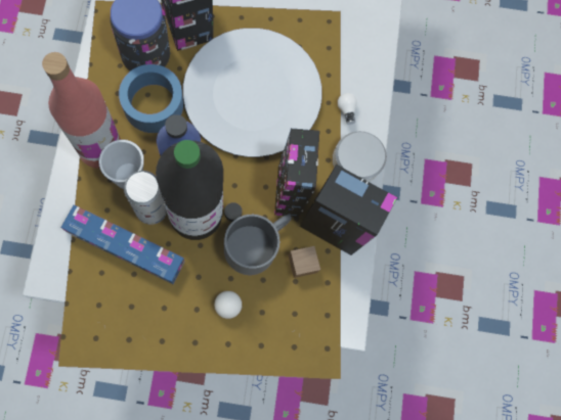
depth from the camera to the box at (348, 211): 33.8 inches
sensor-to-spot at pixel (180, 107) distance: 40.3 inches
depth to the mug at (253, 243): 39.4 inches
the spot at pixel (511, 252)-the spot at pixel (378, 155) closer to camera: The spot at pixel (378, 155)
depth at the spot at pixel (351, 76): 43.2 inches
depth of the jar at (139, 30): 36.6 inches
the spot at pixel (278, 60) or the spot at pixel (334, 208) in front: The spot at pixel (334, 208)
